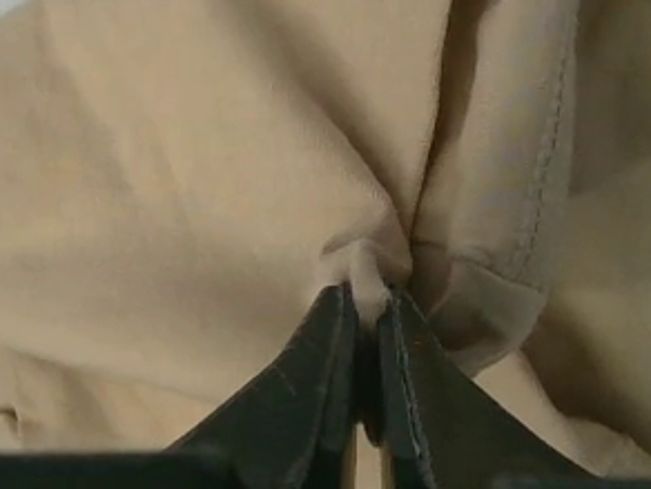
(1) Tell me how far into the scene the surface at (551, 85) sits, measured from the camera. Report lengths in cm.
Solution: 15.9
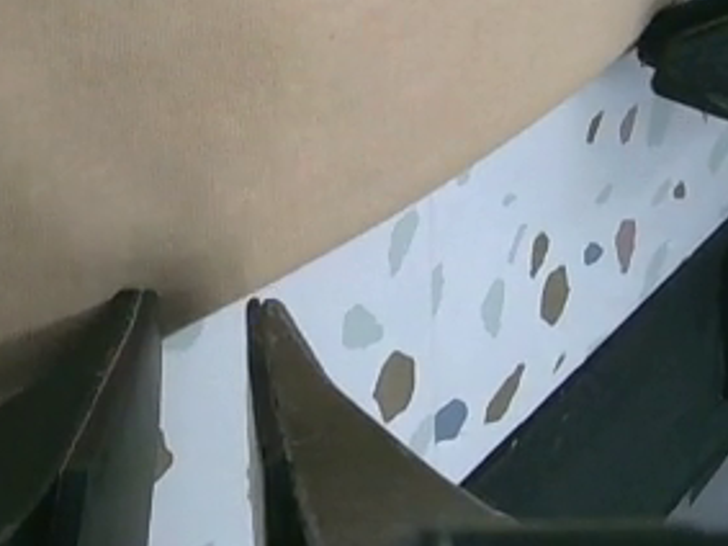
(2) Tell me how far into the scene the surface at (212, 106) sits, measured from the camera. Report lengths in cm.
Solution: 14.1
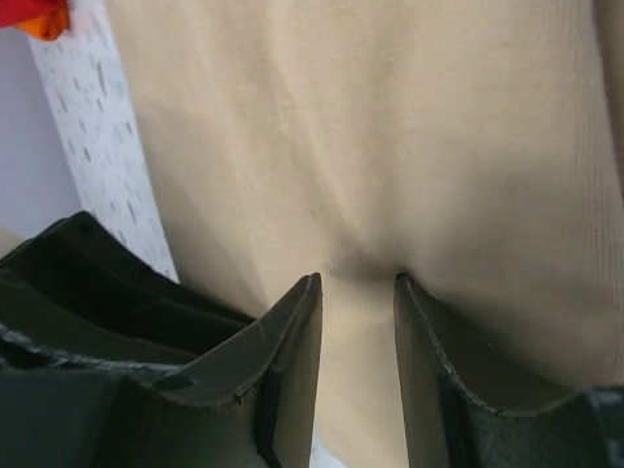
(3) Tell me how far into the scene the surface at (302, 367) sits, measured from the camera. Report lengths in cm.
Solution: 10.5
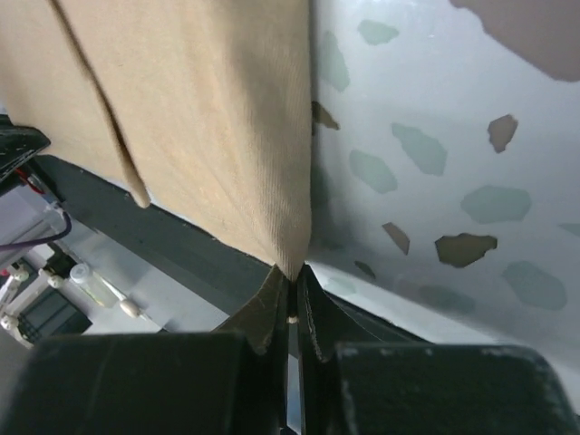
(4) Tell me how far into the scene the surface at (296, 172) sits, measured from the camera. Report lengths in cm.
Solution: 10.5
